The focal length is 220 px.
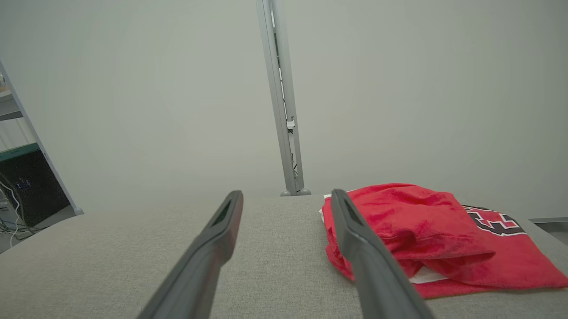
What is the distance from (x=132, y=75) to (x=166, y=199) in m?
0.46

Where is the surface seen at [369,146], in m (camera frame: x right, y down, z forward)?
(0.294, -0.106, 0.740)

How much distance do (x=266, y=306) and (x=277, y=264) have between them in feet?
0.20

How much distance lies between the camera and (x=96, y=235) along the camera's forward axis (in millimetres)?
449

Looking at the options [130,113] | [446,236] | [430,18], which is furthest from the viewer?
[130,113]

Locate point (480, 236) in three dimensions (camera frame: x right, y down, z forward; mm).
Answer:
(197, 59, 209)

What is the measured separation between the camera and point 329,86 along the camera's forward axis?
0.68 metres

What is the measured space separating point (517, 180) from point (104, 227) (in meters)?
1.26

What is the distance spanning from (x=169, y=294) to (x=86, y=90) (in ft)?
3.11

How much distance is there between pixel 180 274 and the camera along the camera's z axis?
0.07m

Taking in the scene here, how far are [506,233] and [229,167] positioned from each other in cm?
73.2

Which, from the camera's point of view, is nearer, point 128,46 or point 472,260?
point 472,260

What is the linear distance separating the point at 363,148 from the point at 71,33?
39.05 inches

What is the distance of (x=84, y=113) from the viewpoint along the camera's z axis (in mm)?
731

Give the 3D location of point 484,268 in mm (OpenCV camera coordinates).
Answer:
(218, 99, 227)

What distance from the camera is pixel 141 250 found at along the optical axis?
38.1cm

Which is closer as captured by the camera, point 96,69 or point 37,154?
point 96,69

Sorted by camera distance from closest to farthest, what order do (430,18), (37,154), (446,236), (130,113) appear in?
(446,236) → (430,18) → (130,113) → (37,154)

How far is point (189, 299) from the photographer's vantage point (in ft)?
0.20

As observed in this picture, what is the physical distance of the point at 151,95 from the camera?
70.9 centimetres

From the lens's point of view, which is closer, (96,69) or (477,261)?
(477,261)

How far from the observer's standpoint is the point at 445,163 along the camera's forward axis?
73.4cm

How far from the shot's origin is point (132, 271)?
33.5 centimetres
